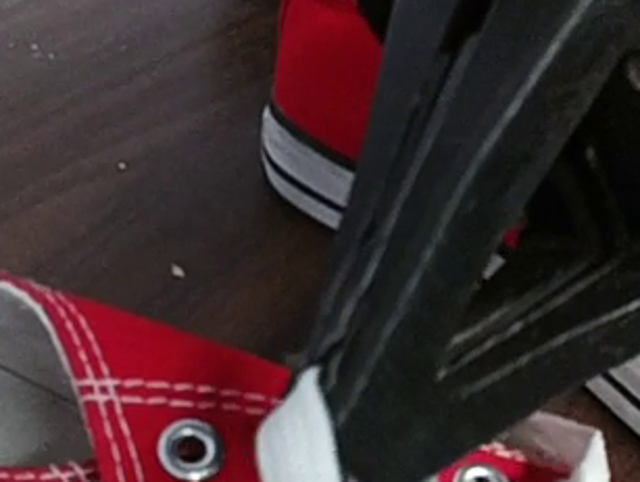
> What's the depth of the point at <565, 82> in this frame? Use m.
about 0.08m
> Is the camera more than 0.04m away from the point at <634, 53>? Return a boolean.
true
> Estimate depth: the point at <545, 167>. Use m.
about 0.08m
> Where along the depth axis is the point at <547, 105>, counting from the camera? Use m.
about 0.08m
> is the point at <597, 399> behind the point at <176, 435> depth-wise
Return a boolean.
true
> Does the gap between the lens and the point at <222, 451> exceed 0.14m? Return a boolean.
false
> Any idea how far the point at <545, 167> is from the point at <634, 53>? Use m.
about 0.02m
